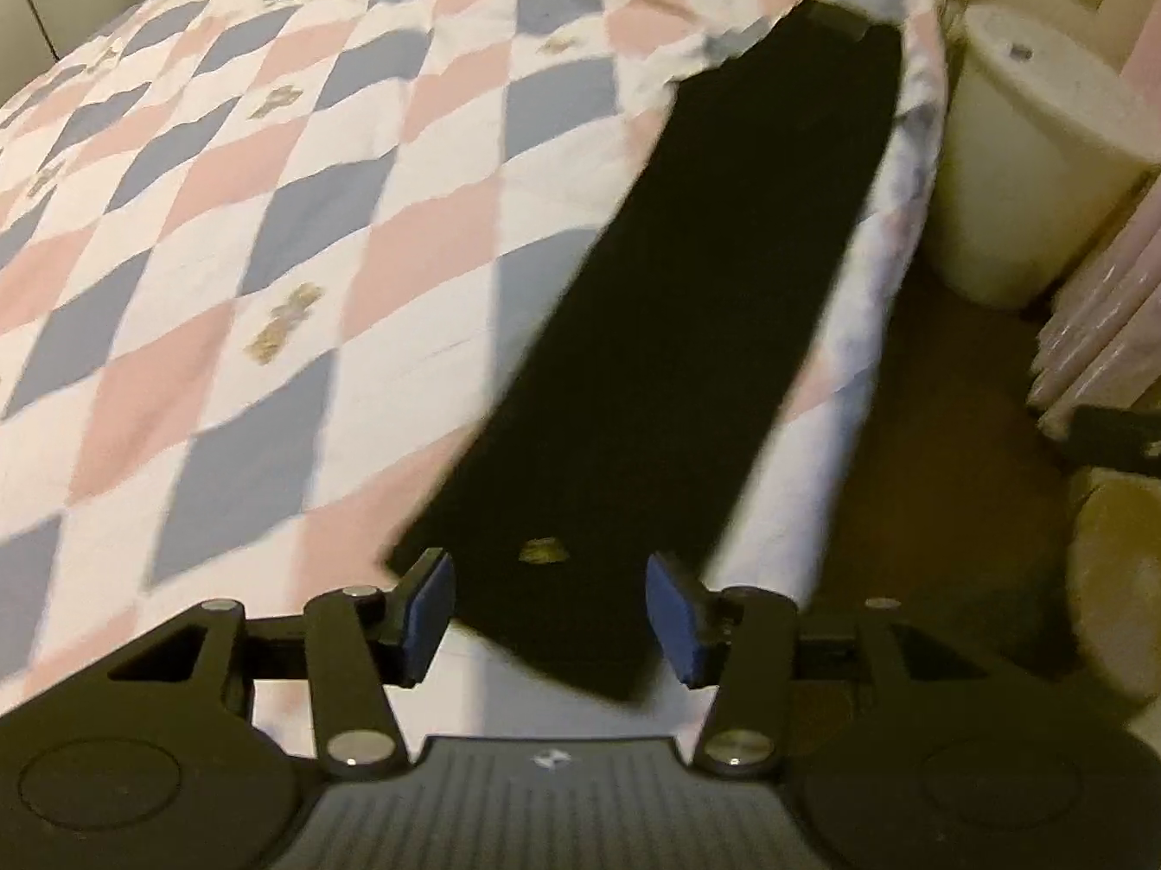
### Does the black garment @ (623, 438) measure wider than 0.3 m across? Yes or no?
No.

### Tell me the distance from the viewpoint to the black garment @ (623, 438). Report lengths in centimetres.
41.6

